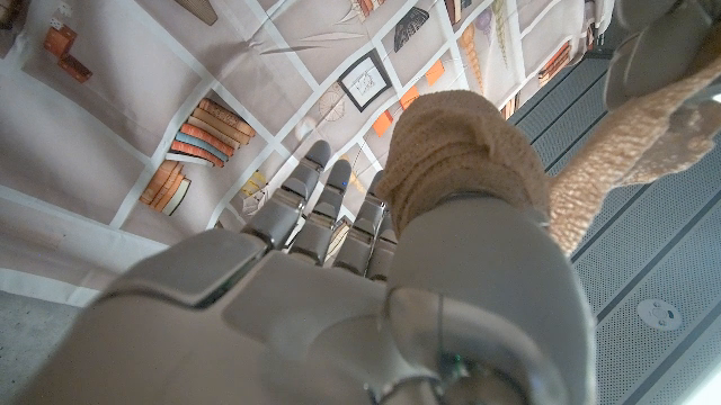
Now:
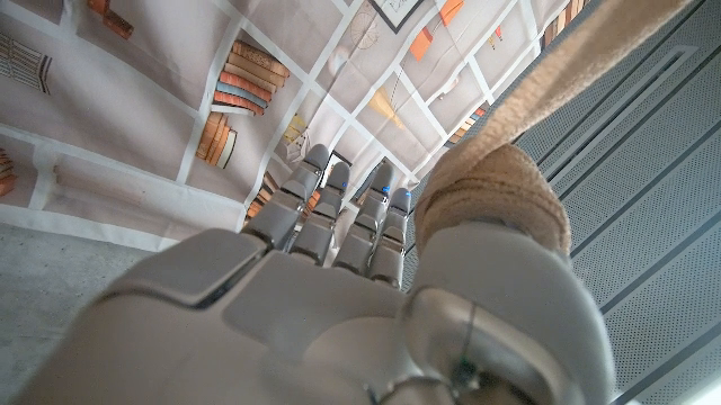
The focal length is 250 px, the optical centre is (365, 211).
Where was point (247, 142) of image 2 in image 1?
[201, 191]
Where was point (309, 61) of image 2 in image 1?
[276, 125]
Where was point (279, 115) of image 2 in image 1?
[240, 169]
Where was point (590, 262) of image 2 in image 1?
hidden
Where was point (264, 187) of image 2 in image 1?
hidden
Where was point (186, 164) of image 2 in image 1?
[125, 209]
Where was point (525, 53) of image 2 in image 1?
hidden
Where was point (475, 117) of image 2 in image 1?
hidden
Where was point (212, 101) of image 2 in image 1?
[168, 150]
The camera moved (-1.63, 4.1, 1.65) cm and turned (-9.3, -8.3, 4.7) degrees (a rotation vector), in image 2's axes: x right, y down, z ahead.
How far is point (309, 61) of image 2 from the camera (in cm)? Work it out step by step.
Same point in image 1: (276, 125)
Lens distortion: small, but non-square pixels can throw off triangulation
Depth ≈ 52.7 cm
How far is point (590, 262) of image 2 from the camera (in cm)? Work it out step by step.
Same point in image 1: hidden, so can't triangulate
Depth ≈ 105.6 cm
